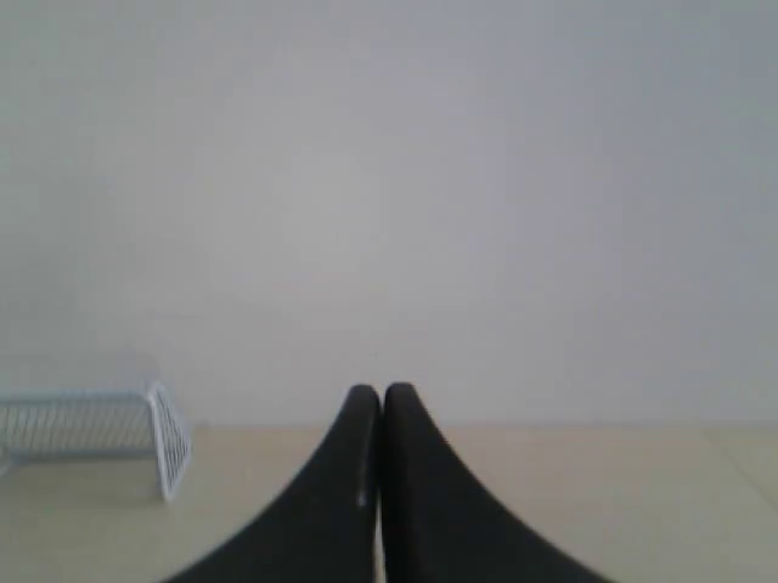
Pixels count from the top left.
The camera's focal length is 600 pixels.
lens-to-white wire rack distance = 26.4 inches
